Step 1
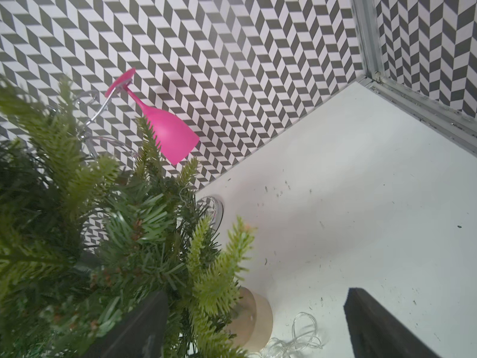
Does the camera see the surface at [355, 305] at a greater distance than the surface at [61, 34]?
No.
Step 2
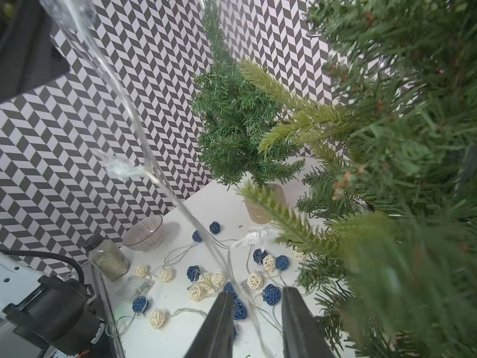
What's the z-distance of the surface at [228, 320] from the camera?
7.3 centimeters.
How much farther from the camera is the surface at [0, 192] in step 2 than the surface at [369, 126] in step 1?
8.2 centimeters.
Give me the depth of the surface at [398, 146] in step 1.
35.7 centimeters.
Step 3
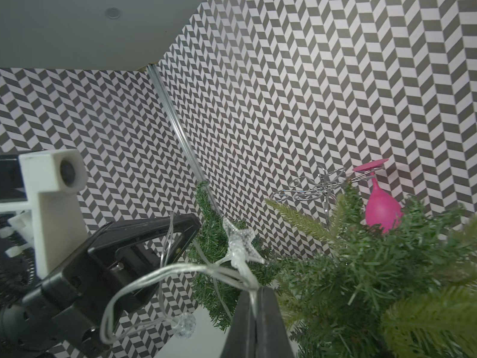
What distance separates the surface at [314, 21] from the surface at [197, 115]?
51.5 centimeters.
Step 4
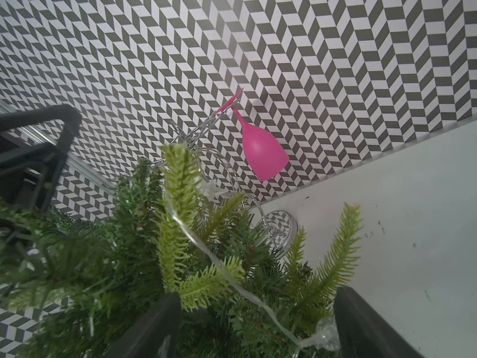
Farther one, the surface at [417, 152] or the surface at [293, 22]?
The surface at [417, 152].
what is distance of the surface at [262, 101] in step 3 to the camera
64.1 centimeters.
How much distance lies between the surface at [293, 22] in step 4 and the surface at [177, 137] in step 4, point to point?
37.4 centimeters.
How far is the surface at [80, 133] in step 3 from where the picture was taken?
66.6 centimeters.
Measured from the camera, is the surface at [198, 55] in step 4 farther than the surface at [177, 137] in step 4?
No.
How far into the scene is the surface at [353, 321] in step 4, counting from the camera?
7.9 centimeters.
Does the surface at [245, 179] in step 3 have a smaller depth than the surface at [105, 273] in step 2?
No.
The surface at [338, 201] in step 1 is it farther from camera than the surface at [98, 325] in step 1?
Yes.
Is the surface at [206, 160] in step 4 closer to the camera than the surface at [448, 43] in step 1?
No.
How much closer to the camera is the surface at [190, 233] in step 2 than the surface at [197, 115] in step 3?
30.6 centimeters.
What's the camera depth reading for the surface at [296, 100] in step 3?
57.8 centimeters.
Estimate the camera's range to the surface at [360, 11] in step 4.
34.7 centimeters.
